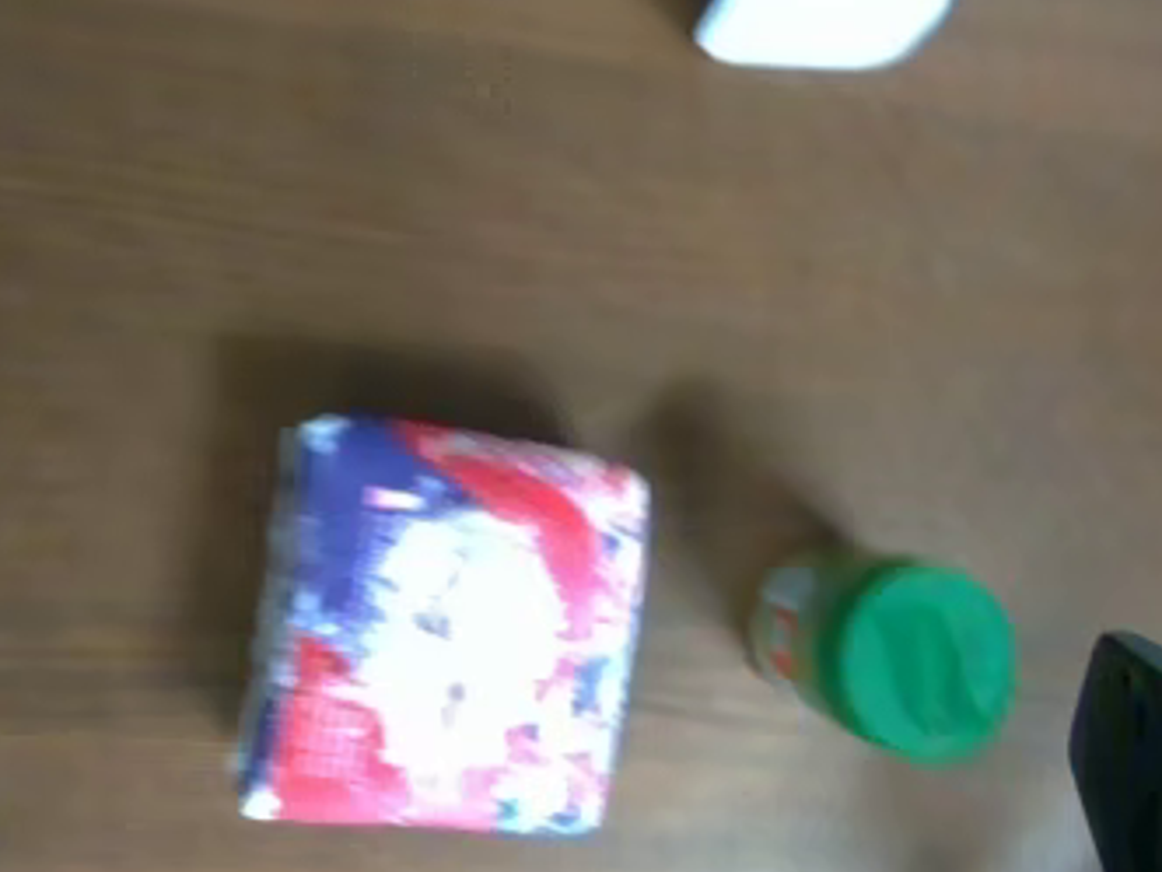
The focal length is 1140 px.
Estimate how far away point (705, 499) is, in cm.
46.7
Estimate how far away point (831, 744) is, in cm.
46.4
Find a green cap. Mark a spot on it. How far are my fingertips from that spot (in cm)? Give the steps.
Where the fingertips would meet: pixel (513, 707), depth ≈ 9.5 cm
Green cap: pixel (918, 639), depth ≈ 38.8 cm
Forward = object depth - fingertip depth = 38.8 - 9.5 = 29.3 cm
Right of the fingertips ≈ 13.6 cm
Down from the fingertips ≈ 8.1 cm
Distance = √(forward² + right² + down²) = √(29.3² + 13.6² + 8.1²) = 33.3 cm
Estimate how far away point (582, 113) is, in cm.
47.7
